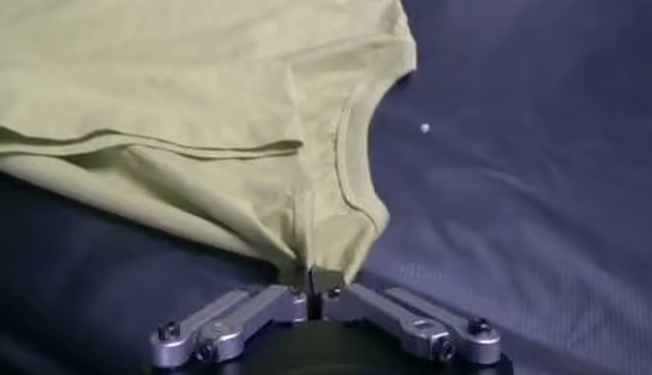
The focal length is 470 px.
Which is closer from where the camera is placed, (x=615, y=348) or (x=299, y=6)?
(x=615, y=348)

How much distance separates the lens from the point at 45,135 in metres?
0.257

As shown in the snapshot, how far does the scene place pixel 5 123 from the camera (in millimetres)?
253

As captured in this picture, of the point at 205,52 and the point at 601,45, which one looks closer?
the point at 205,52

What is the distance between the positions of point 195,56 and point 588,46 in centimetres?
29.5

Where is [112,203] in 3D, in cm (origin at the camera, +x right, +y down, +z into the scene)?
(-11.8, 0.9, 25.1)

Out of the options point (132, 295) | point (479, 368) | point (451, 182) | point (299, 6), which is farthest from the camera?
point (299, 6)

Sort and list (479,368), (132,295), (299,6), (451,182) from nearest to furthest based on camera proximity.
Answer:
1. (479,368)
2. (132,295)
3. (451,182)
4. (299,6)

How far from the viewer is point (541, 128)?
0.321 metres

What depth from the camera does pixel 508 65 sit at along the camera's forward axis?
34.8 cm

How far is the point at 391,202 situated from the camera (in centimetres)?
27.6

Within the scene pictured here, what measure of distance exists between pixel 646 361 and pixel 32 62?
38.5 cm

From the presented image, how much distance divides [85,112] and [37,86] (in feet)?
0.118

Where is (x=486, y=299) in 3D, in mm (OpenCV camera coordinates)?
(83, 58, 255)

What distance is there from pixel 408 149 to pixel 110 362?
0.202 m

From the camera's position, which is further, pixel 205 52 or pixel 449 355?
pixel 205 52

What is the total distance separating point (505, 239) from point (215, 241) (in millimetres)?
162

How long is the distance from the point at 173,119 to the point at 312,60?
100 millimetres

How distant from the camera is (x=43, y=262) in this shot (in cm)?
23.1

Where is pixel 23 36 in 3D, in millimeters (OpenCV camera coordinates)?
(-203, -101, 294)

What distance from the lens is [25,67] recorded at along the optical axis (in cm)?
27.6

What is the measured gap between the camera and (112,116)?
10.63 inches

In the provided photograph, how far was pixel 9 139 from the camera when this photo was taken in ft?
0.821
